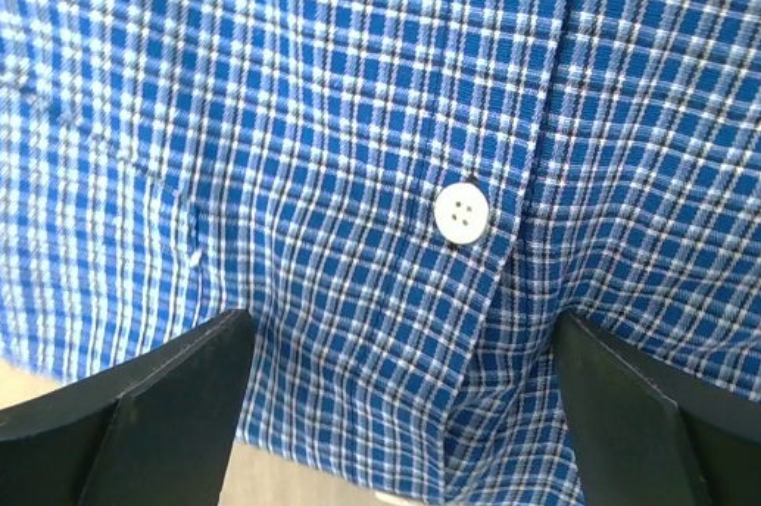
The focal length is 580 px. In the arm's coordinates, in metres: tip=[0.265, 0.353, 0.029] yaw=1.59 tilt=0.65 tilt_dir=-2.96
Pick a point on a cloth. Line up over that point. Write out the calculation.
Cloth: at (225, 105)
Where the gripper would land: (399, 327)
Gap right in the picture ≈ -0.039 m
Gap up in the picture ≈ 0.056 m
Picture right, in the arm's axes = (cos(yaw), sin(yaw)) = (cos(1.59), sin(1.59)) = (-0.019, 1.000)
Picture up, in the arm's axes = (-sin(yaw), cos(yaw)) = (-1.000, -0.019)
Move = gap right * picture right + gap up * picture up = -0.039 * (-0.019, 1.000) + 0.056 * (-1.000, -0.019) = (-0.055, -0.040) m
Goal = tip + move = (0.265, 0.353) + (-0.055, -0.040) = (0.210, 0.313) m
Distance to move = sqrt((-0.055)^2 + (-0.040)^2) = 0.068 m
Lined up to begin with (within 0.02 m)? 0.068 >= 0.02, so no
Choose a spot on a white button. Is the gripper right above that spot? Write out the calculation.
White button: at (461, 208)
Where the gripper would land: (399, 327)
Gap right in the picture ≈ 0.016 m
Gap up in the picture ≈ 0.034 m
Picture right, in the arm's axes = (cos(yaw), sin(yaw)) = (cos(1.59), sin(1.59)) = (-0.019, 1.000)
Picture up, in the arm's axes = (-sin(yaw), cos(yaw)) = (-1.000, -0.019)
Move = gap right * picture right + gap up * picture up = 0.016 * (-0.019, 1.000) + 0.034 * (-1.000, -0.019) = (-0.034, 0.015) m
Goal = tip + move = (0.265, 0.353) + (-0.034, 0.015) = (0.231, 0.368) m
Distance to move = sqrt((-0.034)^2 + 0.015^2) = 0.037 m
Lined up (within 0.02 m)? 0.037 >= 0.02, so no
